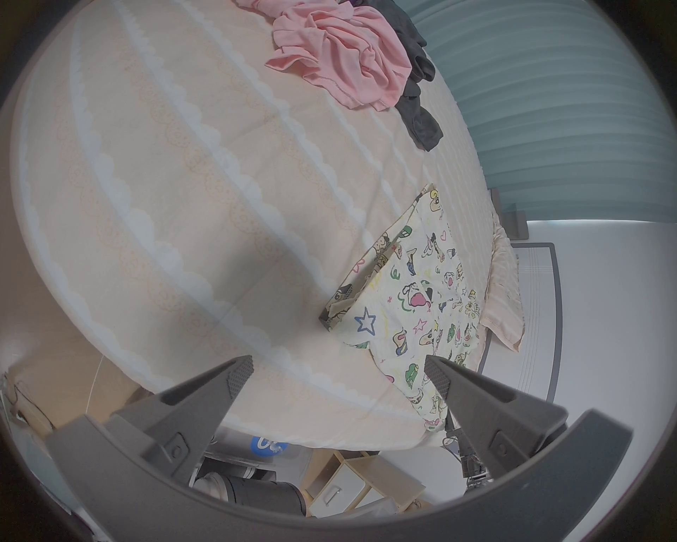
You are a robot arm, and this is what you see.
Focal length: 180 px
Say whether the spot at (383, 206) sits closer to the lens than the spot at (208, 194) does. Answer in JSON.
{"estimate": false}
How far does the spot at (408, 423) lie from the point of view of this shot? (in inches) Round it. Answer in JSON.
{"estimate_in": 12}
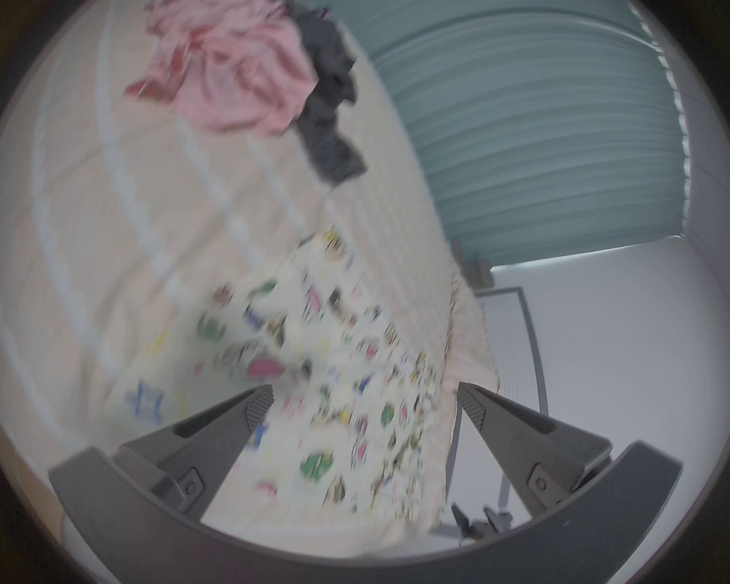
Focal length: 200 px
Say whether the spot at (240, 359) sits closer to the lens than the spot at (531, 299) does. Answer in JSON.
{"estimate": true}
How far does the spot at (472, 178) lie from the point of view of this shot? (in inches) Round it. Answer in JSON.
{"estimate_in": 44}
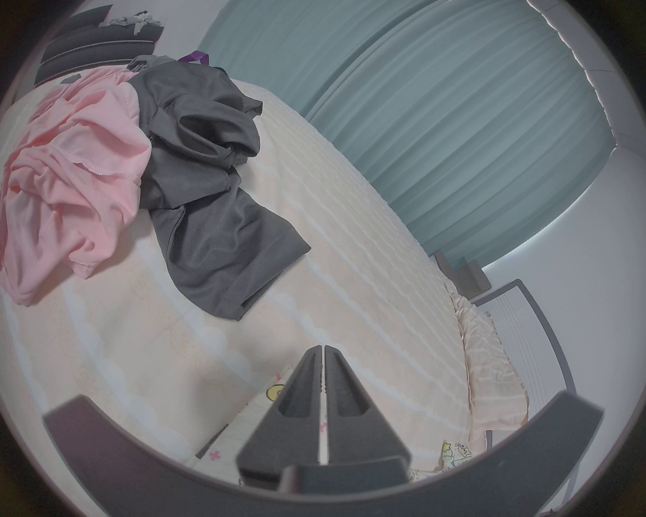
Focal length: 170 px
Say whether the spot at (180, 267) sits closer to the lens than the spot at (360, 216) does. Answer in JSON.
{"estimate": true}
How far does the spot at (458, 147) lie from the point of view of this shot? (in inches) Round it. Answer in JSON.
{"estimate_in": 31}
